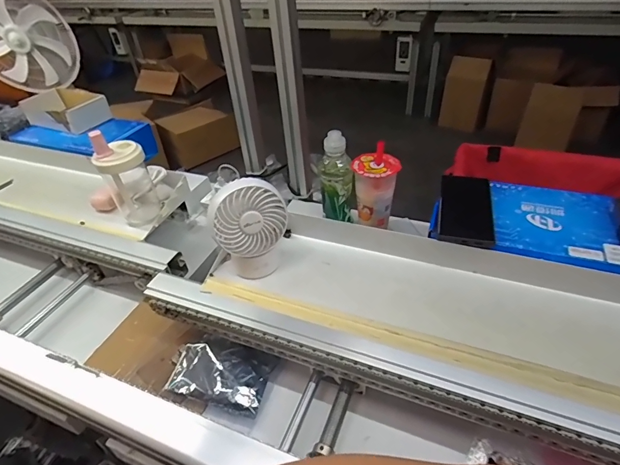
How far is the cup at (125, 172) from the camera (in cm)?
71.4
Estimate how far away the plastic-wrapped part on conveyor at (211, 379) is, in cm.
59.0
